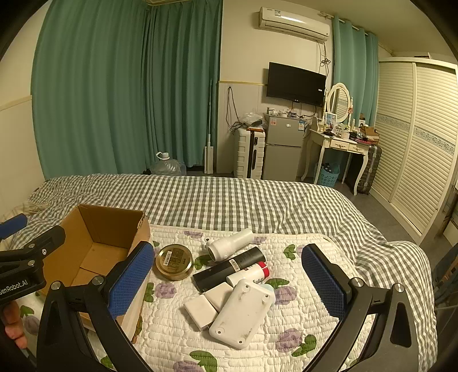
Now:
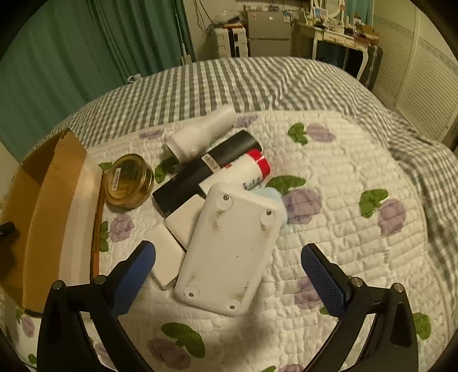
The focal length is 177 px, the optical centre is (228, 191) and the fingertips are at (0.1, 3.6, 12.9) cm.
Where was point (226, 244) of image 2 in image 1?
[243, 308]
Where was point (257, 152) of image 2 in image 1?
[263, 263]
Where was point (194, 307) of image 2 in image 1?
[216, 342]
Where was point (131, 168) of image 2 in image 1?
[180, 255]
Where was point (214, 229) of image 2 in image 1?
[239, 300]
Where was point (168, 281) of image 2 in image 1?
[203, 325]
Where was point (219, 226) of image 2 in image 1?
[242, 299]
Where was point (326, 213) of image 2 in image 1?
[298, 300]
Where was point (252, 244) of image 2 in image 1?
[256, 310]
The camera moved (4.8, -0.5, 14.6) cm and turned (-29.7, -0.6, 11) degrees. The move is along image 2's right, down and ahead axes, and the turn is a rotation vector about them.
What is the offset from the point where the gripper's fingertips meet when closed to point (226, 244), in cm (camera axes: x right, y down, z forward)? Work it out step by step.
In image 1: (243, 308)
Lens distortion: too large to triangulate
Depth ≈ 13.5 cm
Right of the camera ≈ -0.2 cm
Down from the camera ≈ 4.2 cm
From the fingertips = (right, down, depth) - fingertips = (-0.2, 4.2, 13.5) - (0.1, 3.6, 12.9) = (-0.3, 0.6, 0.6) cm
Would closing now pinch that exact spot? yes
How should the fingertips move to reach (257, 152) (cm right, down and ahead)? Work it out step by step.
In image 1: (263, 263)
Lens distortion: too large to triangulate
Depth ≈ 19.6 cm
Right of the camera = (x - centre x) × depth / focal length = (257 - 228) × 19.6 / 177 = 3.2 cm
Down from the camera = (y - centre y) × depth / focal length = (152 - 191) × 19.6 / 177 = -4.3 cm
From the fingertips = (right, down, depth) - fingertips = (3.2, -4.3, 19.6) - (0.1, 3.6, 12.9) = (3.1, -7.9, 6.7) cm
Would closing now pinch that exact spot? no
